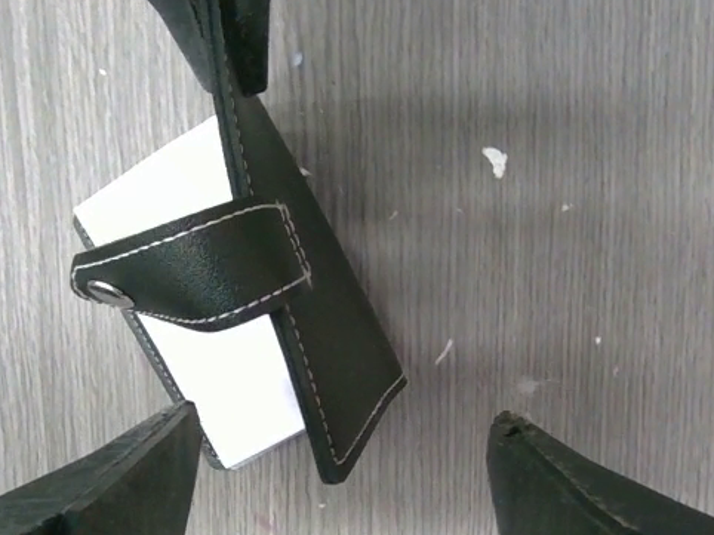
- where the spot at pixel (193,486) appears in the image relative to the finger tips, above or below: Below.
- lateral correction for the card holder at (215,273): Left.
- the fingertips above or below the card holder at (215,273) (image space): Below.
